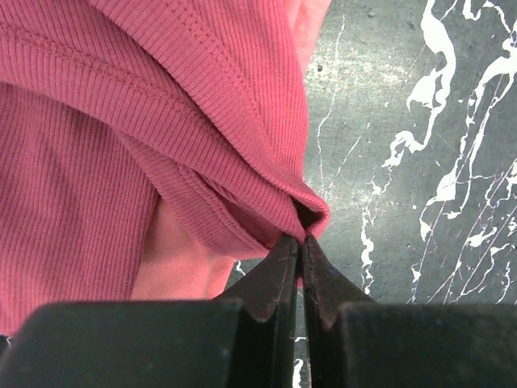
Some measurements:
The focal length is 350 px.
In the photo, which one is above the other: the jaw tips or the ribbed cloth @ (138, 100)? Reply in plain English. In the photo, the ribbed cloth @ (138, 100) is above the jaw tips.
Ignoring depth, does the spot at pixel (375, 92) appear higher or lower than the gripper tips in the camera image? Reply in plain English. The spot at pixel (375, 92) is higher in the camera image.
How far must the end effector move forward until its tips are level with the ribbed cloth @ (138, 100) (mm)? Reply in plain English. It's 9 mm.
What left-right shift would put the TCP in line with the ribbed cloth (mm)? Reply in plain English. It's 49 mm to the left.
